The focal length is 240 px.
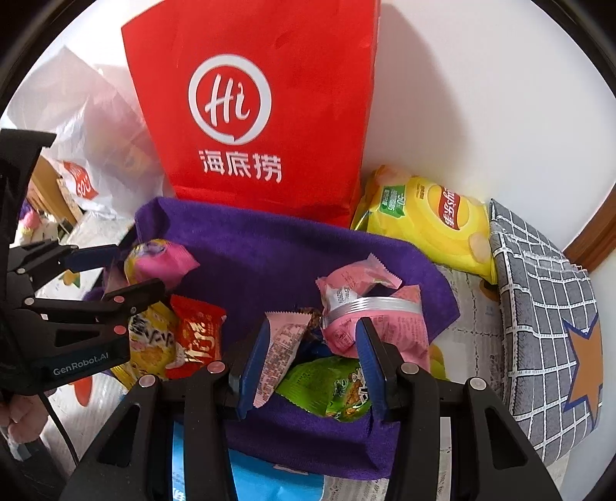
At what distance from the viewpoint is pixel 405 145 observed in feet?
0.82

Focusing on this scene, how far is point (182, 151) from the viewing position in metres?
0.20

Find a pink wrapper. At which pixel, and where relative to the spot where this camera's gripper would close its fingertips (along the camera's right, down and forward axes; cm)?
(283, 343), offset (-2.2, 2.2, 3.3)

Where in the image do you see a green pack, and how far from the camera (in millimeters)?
(331, 385), 127 millimeters

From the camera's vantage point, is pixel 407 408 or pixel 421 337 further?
pixel 421 337

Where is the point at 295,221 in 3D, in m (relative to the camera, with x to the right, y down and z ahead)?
(-0.017, -0.040, 0.233)

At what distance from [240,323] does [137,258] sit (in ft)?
0.36

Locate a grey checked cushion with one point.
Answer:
(547, 308)

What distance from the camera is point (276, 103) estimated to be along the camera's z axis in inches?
5.74

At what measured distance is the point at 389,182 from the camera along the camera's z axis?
9.84 inches

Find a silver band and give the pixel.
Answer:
(368, 305)

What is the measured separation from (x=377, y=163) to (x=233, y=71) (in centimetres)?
21.2

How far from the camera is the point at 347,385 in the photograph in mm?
133

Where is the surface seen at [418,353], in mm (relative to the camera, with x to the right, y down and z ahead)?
(67, 57, 131)

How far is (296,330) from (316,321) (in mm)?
23

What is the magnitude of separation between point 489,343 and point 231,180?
12.64 inches

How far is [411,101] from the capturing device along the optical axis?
0.666ft

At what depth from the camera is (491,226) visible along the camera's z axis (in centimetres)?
21.6

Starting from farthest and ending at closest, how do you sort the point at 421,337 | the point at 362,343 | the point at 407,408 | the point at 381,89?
the point at 381,89, the point at 421,337, the point at 362,343, the point at 407,408

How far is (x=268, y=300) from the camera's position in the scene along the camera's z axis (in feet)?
0.71

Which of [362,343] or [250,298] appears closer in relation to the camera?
[362,343]
